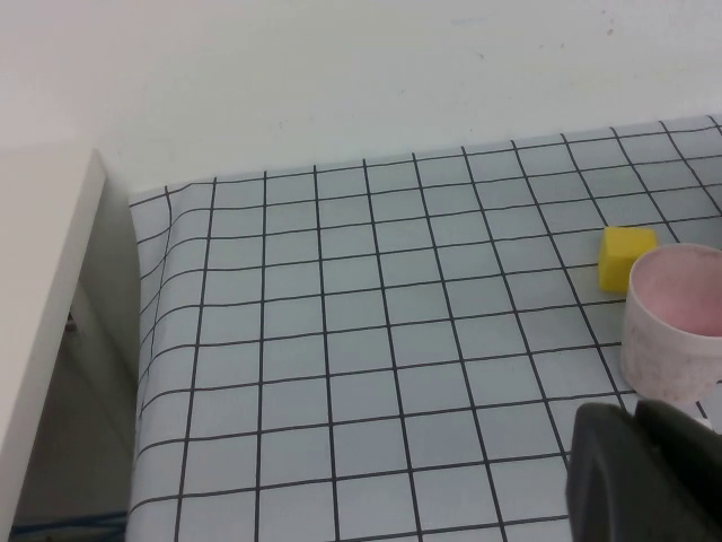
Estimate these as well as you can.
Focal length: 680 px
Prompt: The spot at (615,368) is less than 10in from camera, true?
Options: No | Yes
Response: No

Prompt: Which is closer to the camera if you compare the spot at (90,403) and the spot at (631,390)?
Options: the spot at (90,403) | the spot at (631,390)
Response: the spot at (631,390)

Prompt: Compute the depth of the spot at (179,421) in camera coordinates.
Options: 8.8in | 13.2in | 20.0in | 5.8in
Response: 20.0in

